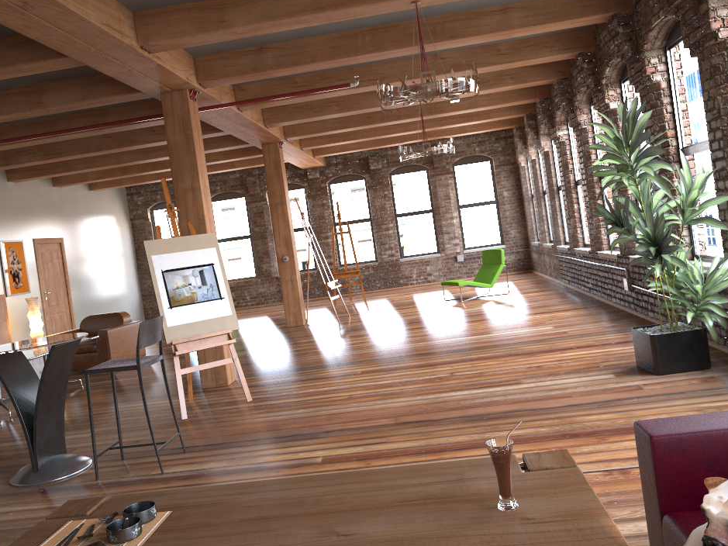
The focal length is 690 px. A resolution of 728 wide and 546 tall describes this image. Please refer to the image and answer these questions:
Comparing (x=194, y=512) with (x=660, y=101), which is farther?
(x=660, y=101)

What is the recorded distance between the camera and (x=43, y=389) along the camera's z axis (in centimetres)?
464

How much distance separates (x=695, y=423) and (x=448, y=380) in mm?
3799

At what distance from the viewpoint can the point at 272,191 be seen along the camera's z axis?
11.4m

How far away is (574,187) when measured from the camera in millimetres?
10820

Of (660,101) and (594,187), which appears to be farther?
(594,187)

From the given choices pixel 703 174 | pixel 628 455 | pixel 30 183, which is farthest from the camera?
pixel 30 183

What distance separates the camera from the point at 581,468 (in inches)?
142

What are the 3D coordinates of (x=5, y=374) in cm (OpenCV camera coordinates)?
(-245, 70, 469)

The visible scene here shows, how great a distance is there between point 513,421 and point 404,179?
12.0 metres

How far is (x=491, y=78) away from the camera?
31.2 feet

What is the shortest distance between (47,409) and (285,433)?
165 cm

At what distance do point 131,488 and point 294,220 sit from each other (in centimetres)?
1246

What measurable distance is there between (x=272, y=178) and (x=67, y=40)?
6.38 meters

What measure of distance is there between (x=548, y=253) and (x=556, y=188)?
157 cm

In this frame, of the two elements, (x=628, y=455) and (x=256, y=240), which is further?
(x=256, y=240)

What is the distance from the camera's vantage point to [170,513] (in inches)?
86.5

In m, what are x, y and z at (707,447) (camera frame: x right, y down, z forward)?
(1.06, 0.54, 2.16)

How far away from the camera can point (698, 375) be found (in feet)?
16.6

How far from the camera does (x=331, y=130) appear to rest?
11.2m

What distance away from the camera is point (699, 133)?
601 centimetres

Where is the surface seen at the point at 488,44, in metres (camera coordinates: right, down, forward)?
(1.48, -2.71, 8.07)

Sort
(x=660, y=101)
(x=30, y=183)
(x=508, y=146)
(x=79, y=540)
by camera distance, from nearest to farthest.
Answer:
(x=79, y=540), (x=660, y=101), (x=30, y=183), (x=508, y=146)
